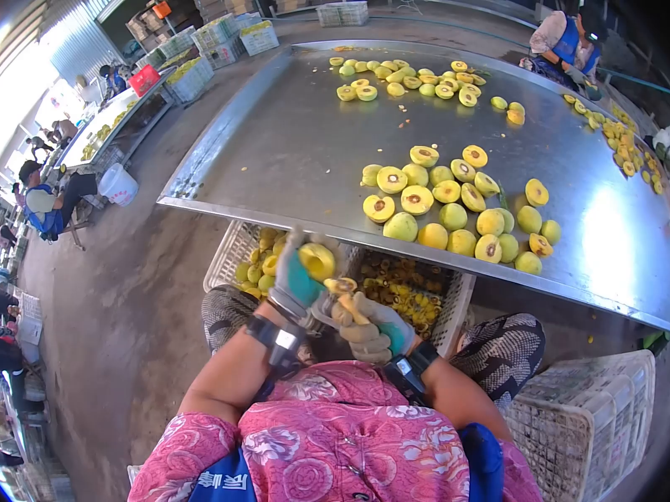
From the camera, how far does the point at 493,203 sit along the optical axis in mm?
513

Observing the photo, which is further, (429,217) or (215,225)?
(215,225)

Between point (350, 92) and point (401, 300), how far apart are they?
702 millimetres

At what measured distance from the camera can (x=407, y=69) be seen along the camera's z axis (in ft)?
2.438

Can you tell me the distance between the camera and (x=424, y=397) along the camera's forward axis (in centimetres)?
31.2

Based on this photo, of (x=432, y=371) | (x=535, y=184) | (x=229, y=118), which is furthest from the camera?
(x=229, y=118)

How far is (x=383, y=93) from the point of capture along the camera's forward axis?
739 millimetres

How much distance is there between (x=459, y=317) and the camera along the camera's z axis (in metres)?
0.533

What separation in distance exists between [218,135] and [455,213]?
803mm

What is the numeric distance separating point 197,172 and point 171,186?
9.6 centimetres

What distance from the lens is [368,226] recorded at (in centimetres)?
52.7

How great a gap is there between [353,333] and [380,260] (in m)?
0.565

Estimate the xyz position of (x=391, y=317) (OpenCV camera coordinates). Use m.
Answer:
(0.082, 0.095, 0.357)

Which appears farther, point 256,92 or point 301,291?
point 256,92

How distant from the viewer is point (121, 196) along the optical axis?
1308mm

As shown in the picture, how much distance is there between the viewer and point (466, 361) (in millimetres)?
368

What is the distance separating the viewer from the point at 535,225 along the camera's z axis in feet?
1.431

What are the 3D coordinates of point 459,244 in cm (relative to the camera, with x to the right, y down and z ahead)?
(23.7, -1.4, 45.1)

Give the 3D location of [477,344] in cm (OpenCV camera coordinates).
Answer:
(25.6, 16.3, 38.4)

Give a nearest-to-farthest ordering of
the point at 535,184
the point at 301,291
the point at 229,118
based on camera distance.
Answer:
1. the point at 301,291
2. the point at 535,184
3. the point at 229,118

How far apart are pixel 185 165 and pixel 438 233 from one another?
0.758m

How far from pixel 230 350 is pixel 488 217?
514 millimetres

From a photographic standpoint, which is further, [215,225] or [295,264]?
[215,225]
